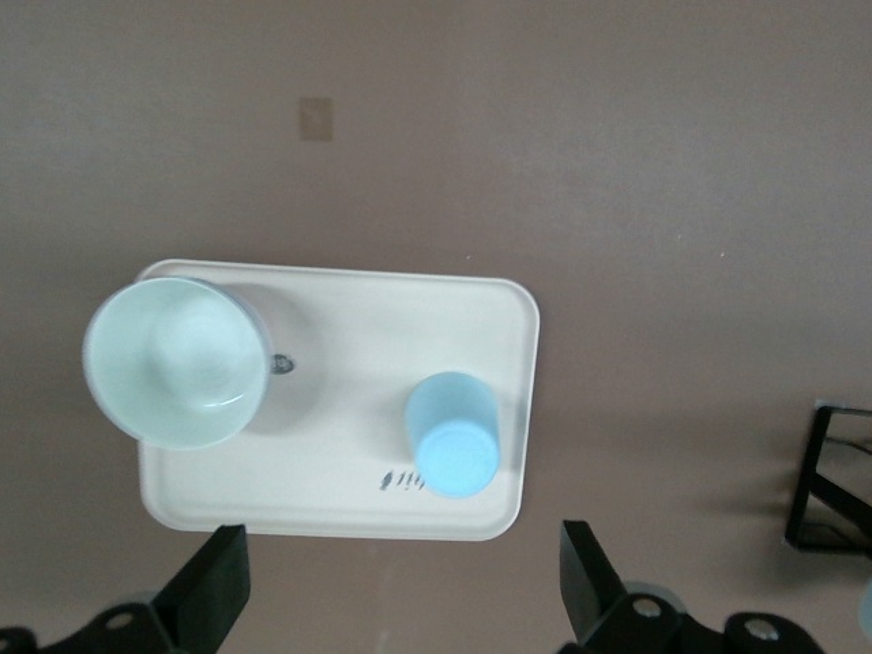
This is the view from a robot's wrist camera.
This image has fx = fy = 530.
The light blue cup @ 453,425 has a width of 2.4 inches.
Of the two, the light blue cup @ 453,425 and the tray, the farther is the tray.
